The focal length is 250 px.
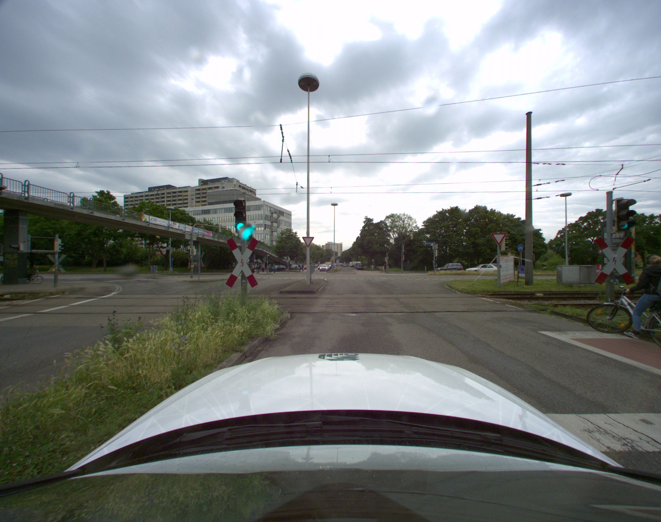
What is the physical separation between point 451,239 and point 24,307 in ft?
179

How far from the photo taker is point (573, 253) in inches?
2056

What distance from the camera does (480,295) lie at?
40.1ft

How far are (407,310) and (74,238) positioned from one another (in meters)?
65.9

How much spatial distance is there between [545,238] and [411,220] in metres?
28.4

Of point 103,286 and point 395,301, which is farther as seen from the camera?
point 103,286

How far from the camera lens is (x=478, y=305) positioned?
29.8ft

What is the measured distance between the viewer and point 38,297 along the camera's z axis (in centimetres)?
1265

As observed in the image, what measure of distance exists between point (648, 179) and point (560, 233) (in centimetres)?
6113

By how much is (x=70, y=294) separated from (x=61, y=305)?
5322 millimetres

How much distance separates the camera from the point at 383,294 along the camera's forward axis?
1269 centimetres

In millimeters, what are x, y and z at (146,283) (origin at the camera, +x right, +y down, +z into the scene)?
(-14733, 1845, 19293)

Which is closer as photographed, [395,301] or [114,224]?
[395,301]

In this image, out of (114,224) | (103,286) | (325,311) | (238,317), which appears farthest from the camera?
(114,224)

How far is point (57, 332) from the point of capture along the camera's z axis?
554 centimetres

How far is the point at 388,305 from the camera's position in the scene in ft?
30.4

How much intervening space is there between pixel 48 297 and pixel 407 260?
58789 millimetres

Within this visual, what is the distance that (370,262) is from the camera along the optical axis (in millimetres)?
77215

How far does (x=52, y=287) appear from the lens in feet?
53.6

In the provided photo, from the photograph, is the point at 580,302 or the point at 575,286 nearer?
the point at 580,302

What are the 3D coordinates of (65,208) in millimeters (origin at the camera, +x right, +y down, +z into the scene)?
(-20522, -3835, 18857)

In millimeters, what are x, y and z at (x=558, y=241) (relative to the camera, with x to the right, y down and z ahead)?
(51604, -4109, 57238)

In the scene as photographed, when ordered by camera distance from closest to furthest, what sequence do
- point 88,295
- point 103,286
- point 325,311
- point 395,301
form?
point 325,311
point 395,301
point 88,295
point 103,286
